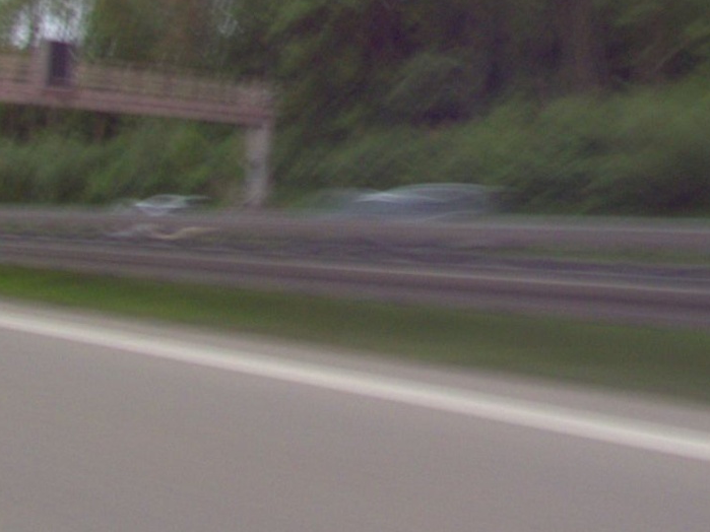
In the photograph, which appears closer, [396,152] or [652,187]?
[652,187]

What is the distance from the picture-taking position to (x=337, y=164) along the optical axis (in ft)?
156

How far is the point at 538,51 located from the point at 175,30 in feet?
75.4

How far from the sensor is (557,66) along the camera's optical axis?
53722 mm

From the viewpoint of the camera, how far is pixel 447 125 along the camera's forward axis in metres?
49.3

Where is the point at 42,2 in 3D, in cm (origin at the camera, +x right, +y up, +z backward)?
(-2367, 1958, -7827)

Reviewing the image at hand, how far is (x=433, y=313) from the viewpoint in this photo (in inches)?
386

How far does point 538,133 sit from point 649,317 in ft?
128

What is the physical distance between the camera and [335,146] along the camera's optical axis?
5196 centimetres

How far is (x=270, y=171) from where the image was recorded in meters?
53.1

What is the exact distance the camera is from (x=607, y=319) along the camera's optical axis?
7.64m

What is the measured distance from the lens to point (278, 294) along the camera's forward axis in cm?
1130

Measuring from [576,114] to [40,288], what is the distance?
102ft

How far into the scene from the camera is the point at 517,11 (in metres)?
57.5

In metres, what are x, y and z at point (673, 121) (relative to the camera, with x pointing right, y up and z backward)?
(11.11, 4.86, -34.19)

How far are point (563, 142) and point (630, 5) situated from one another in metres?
10.0

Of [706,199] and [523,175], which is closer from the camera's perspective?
[706,199]

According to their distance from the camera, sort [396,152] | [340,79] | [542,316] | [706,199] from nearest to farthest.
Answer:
[542,316] → [706,199] → [396,152] → [340,79]

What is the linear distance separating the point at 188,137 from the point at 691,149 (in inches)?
1244

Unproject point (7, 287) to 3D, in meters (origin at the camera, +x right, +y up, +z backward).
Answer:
(-4.69, -0.26, -14.37)

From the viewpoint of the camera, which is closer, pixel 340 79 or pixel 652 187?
pixel 652 187

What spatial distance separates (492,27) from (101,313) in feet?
154

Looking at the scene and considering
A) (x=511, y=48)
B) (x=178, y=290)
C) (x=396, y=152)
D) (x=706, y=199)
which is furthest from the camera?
(x=511, y=48)
